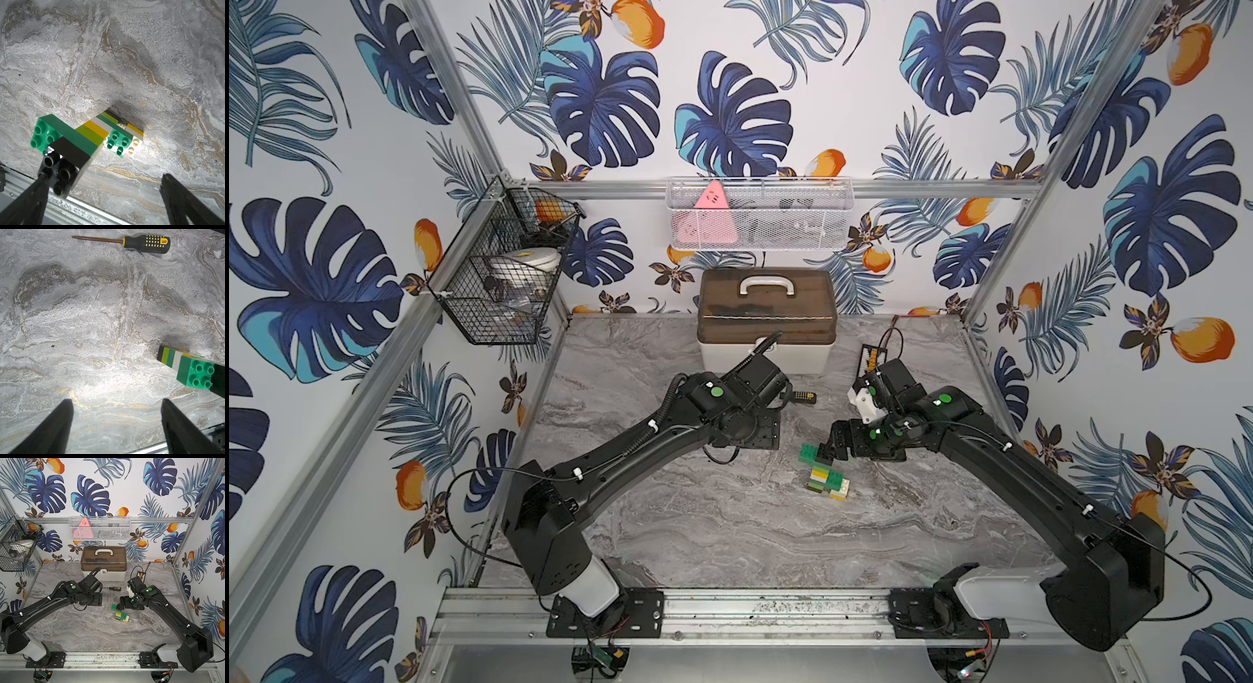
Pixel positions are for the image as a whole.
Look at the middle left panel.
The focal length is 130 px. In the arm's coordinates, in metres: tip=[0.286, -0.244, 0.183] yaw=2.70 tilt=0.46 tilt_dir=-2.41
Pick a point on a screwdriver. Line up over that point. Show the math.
Screwdriver: at (146, 243)
Spot straight below the gripper: (101, 357)
Gap right in the picture ≈ 0.084 m
Gap up in the picture ≈ 0.207 m
Picture right, in the arm's axes = (cos(yaw), sin(yaw)) = (cos(2.70), sin(2.70)) = (-0.904, 0.427)
Picture up, in the arm's axes = (-sin(yaw), cos(yaw)) = (-0.427, -0.904)
Move = gap right × picture right + gap up × picture up = 0.084 × (-0.904, 0.427) + 0.207 × (-0.427, -0.904) = (-0.164, -0.151) m
Goal = tip + move = (0.286, -0.244) + (-0.164, -0.151) = (0.122, -0.395) m
Distance to move = √((-0.164)² + (-0.151)²) = 0.223 m
Lined up before moving (within 0.02 m)? 0.223 ≥ 0.02, so no
